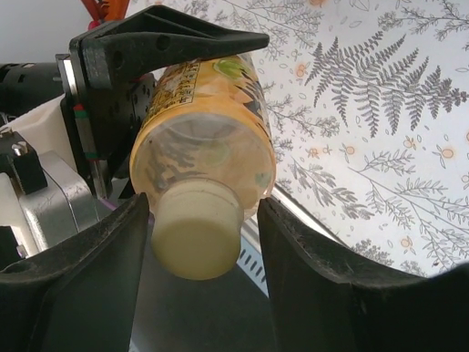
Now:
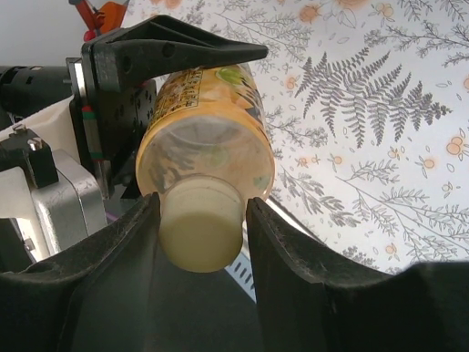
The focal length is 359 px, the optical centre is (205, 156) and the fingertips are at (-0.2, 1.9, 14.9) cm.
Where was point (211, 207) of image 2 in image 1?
[205, 212]
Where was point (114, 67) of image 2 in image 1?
[104, 63]
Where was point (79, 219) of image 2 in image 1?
[70, 225]
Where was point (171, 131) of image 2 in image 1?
[170, 127]
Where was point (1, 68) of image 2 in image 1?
out of view
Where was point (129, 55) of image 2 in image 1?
[120, 49]
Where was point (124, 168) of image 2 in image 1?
[122, 166]
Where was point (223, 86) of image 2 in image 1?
[221, 79]
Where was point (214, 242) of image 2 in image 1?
[209, 248]
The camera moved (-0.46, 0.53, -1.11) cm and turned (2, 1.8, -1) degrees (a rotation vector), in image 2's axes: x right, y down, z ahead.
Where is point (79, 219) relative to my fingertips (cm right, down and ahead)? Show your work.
Match in image 1: (70, 225)
Lens distortion: small
With the camera's turn undone = (70, 225) rotated by (-2, -1.8, 1) degrees = (55, 237)
Shift in x = 55 − 79 = -24 px
Pixels from centre = 55 − 205 = -150 px
Depth = (focal length × move right − pixels from centre × move ahead) / shift = (359 × (-0.46) − (-150) × (-1.11)) / (-24) = (-165.14 − 166.5) / (-24) = -331.64 / (-24) = 13.8 cm
Right of the camera = (x − centre x) × depth / focal length = (79 − 205) × 13.8 / 359 = -4.8 cm
Down from the camera = (y − centre y) × depth / focal length = (219 − 156) × 13.8 / 359 = 2.4 cm
Offset = (right, down, depth) − fingertips = (-4.8, 2.4, 13.8) − (-0.2, 1.9, 14.9) = (-4.6, 0.5, -1.1) cm
Would the fingertips close on that exact spot? maybe
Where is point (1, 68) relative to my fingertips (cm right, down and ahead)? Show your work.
Match in image 1: out of view, so can't triangulate
Depth by eye ≈ 21.9 cm
Right of the camera ≈ -12.6 cm
Down from the camera ≈ -5.4 cm
Offset = (right, down, depth) − fingertips = (-12.6, -5.4, 21.9) − (-0.2, 1.9, 14.9) = (-12.4, -7.3, 7.0) cm
Would the fingertips close on that exact spot? no
